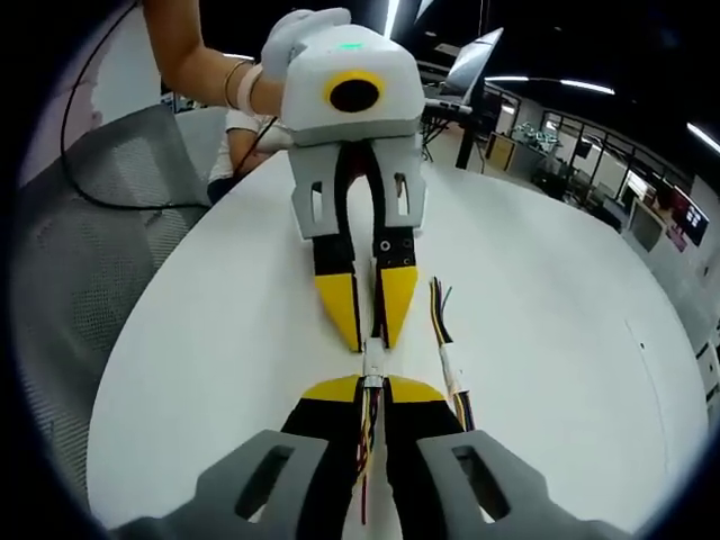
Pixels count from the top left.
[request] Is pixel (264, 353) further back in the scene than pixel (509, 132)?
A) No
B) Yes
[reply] A) No
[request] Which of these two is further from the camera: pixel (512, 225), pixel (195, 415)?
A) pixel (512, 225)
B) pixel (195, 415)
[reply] A) pixel (512, 225)
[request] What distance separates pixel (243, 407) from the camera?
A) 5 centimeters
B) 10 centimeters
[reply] B) 10 centimeters
